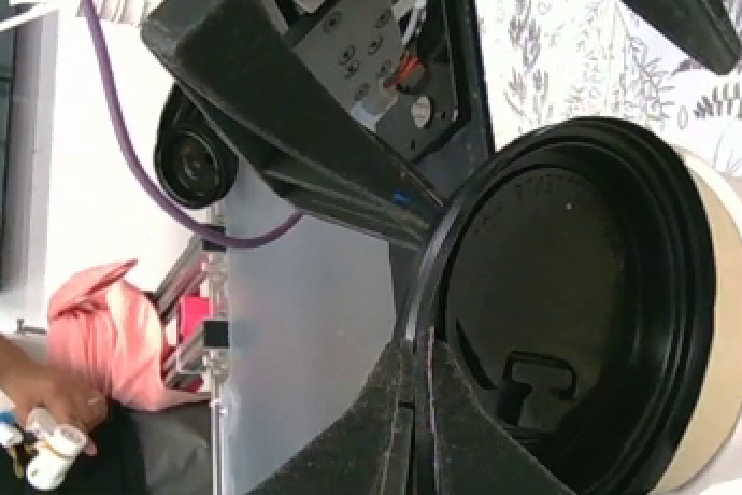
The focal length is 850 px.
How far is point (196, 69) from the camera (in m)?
0.169
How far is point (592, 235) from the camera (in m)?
0.170
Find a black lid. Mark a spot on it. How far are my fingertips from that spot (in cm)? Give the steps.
Where the fingertips would meet: pixel (418, 359), depth ≈ 14.9 cm
Black lid: pixel (566, 274), depth ≈ 16.9 cm
Forward = object depth − fingertip depth = 16.9 − 14.9 = 2.0 cm
Right of the fingertips ≈ 2.9 cm
Down from the fingertips ≈ -1.4 cm
Total distance = √(forward² + right² + down²) = √(2.0² + 2.9² + (-1.4)²) = 3.8 cm
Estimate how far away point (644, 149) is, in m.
0.172
